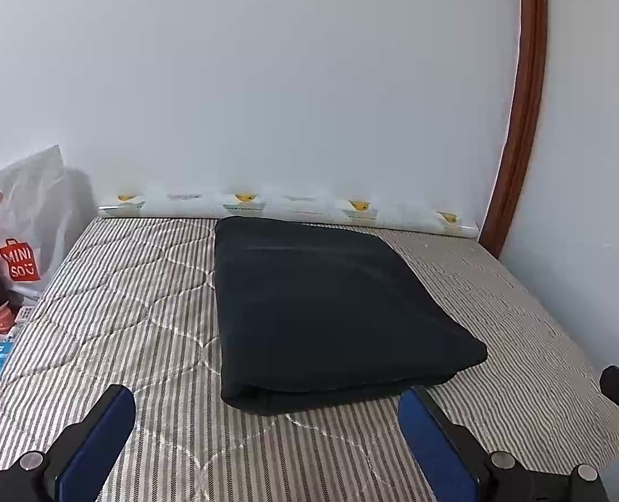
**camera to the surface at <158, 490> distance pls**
20.4 cm

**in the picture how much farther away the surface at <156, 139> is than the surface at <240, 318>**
27.3 cm

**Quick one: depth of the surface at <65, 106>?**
52.5 cm

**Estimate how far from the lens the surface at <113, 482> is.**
19.8 cm

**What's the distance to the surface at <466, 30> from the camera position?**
63.4 cm

